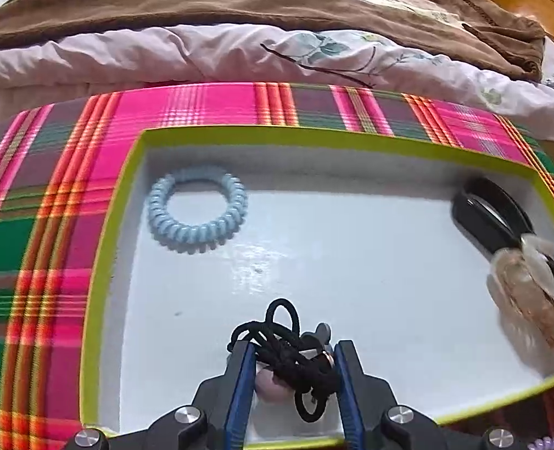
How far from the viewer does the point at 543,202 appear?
0.196 meters

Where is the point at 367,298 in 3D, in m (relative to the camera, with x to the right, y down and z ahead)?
(0.044, 0.035, 0.156)

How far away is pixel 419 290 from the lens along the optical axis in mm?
162

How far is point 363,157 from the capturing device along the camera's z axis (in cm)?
19.7

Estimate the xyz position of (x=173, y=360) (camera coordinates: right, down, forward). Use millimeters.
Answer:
(-44, 56, 128)

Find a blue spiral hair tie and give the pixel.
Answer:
(197, 208)

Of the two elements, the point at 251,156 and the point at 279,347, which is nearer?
the point at 279,347

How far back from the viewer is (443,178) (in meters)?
0.210

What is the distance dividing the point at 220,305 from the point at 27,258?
0.116m

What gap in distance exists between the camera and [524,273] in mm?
143

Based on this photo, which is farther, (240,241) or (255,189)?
(255,189)

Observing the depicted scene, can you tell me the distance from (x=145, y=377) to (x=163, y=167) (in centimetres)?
11.2

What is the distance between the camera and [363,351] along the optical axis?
0.456 ft

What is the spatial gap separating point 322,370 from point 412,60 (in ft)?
1.874

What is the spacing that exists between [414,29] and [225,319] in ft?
2.777

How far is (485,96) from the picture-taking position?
1.828ft

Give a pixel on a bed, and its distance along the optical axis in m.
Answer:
[246, 16], 0.509 m

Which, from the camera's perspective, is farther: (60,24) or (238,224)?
(60,24)

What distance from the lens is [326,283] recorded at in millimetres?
159

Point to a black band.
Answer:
(491, 214)
